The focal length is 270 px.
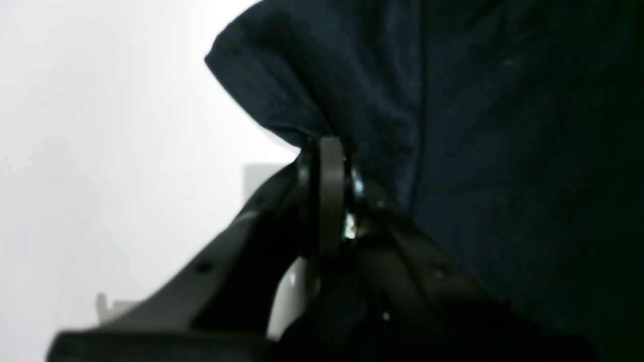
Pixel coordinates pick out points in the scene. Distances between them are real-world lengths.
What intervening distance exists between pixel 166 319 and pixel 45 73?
151 mm

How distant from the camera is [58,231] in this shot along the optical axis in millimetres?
127

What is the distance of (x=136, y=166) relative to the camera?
0.410ft

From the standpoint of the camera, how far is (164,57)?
123 mm

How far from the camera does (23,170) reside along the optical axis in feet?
0.420

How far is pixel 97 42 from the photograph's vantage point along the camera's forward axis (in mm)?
124

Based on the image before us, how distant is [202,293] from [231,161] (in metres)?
0.077

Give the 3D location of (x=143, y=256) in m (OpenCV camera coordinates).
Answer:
(-0.085, 0.034, 0.125)

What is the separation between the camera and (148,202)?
125mm

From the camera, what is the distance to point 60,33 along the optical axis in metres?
0.125

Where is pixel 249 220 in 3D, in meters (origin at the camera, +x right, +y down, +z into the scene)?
(-0.022, 0.010, 0.077)

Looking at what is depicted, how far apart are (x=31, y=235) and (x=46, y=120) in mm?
55

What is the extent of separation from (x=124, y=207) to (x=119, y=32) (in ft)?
0.264

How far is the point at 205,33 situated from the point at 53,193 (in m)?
0.104

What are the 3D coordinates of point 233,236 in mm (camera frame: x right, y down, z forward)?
(-24, 14, 71)

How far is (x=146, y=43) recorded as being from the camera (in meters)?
0.123

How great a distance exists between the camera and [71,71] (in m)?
0.125

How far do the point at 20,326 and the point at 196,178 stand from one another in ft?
0.379
